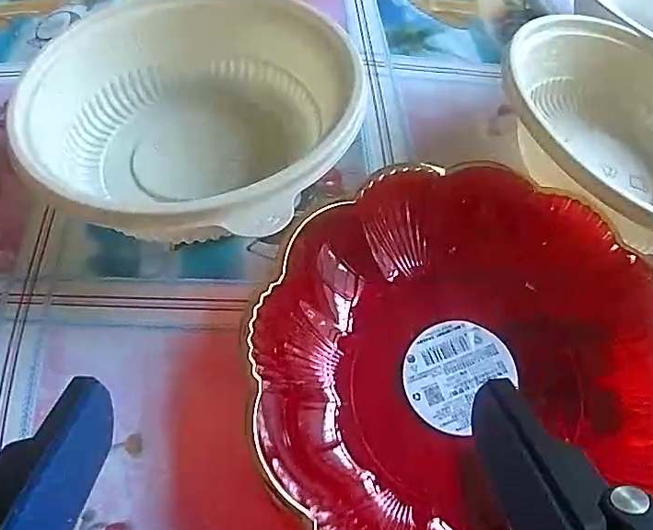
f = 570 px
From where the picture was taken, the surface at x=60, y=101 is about 22 cm away.
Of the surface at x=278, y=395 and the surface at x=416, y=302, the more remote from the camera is the surface at x=416, y=302.
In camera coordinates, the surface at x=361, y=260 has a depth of 20 cm.
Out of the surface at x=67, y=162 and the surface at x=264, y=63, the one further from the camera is the surface at x=264, y=63.
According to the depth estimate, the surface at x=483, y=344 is 20 cm from the camera.
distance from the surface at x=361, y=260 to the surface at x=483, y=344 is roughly 6 cm
